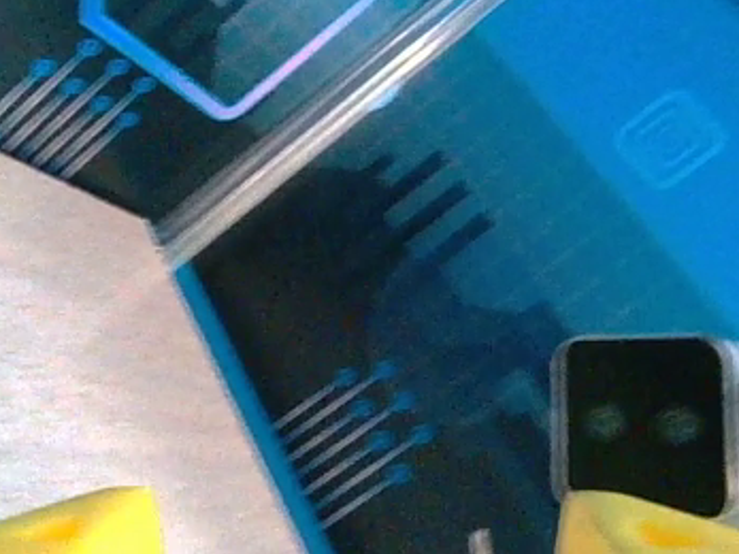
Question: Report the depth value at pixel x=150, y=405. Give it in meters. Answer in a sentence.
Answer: Looking through the camera, pixel x=150, y=405 is about 0.677 meters away.

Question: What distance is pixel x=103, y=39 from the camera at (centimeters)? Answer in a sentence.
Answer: Looking through the camera, pixel x=103, y=39 is about 71.1 centimeters away.

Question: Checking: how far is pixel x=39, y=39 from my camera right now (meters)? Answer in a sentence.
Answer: From the viewpoint of this photo, pixel x=39, y=39 is 0.679 meters away.

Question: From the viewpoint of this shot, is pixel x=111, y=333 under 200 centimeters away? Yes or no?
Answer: yes

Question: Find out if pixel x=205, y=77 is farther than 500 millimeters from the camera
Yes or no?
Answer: yes

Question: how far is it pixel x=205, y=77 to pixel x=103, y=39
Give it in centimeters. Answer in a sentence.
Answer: The real-world distance between pixel x=205, y=77 and pixel x=103, y=39 is approximately 12.1 centimeters.

